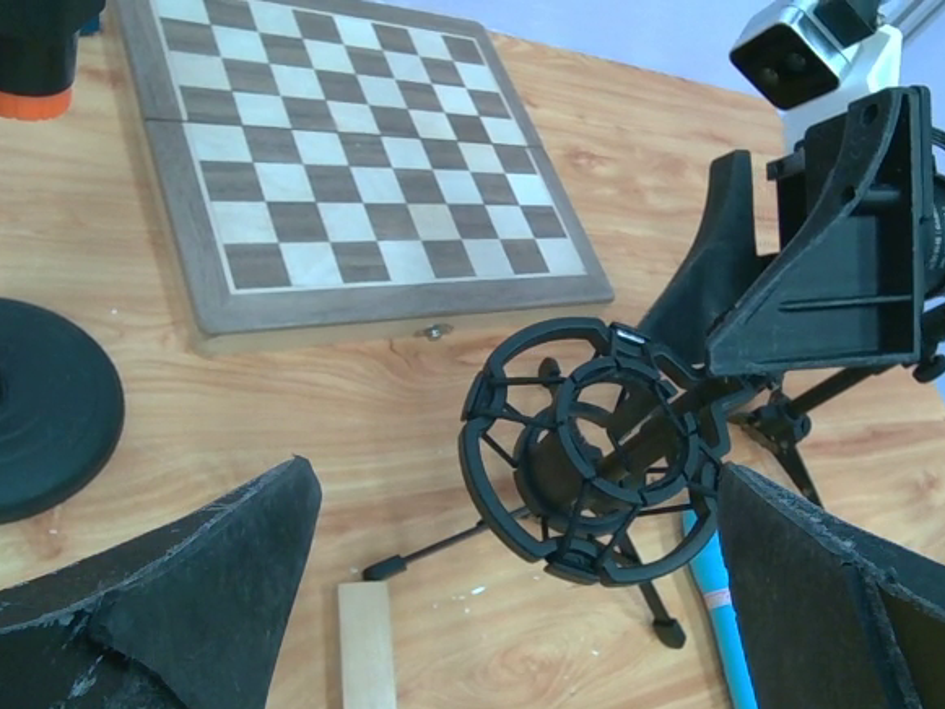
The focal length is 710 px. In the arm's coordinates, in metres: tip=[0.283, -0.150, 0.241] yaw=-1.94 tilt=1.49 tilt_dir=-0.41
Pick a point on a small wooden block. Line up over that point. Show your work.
Small wooden block: pixel (366, 613)
Going straight down, the gripper lands at: (294, 687)
Error right in the image ≈ 0.027 m
Error up in the image ≈ 0.034 m
Image right, in the arm's axes = (cos(yaw), sin(yaw)) = (cos(-1.94), sin(-1.94)) = (-0.361, -0.933)
Image up, in the arm's axes = (-sin(yaw), cos(yaw)) = (0.933, -0.361)
Move = error right * image right + error up * image up = 0.027 * (-0.361, -0.933) + 0.034 * (0.933, -0.361) = (0.022, -0.037) m
New position = tip + move = (0.283, -0.150) + (0.022, -0.037) = (0.305, -0.187) m
Distance to move = sqrt(0.022^2 + (-0.037)^2) = 0.043 m
Lined up before the move (within 0.02 m)? 0.043 >= 0.02, so no
